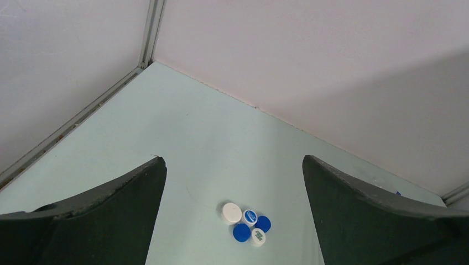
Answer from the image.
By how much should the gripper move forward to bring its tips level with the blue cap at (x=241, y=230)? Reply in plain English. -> Moving straight along its axis, the tool tip reaches the level of the blue cap at (x=241, y=230) after 5.2 centimeters.
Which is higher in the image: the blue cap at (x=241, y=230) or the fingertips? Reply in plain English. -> The fingertips are higher in the image.
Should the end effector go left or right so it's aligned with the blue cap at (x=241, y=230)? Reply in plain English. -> For alignment with the blue cap at (x=241, y=230), the direction of travel is right.
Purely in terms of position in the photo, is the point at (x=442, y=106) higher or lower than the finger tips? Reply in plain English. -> The point at (x=442, y=106) is higher in the photo.
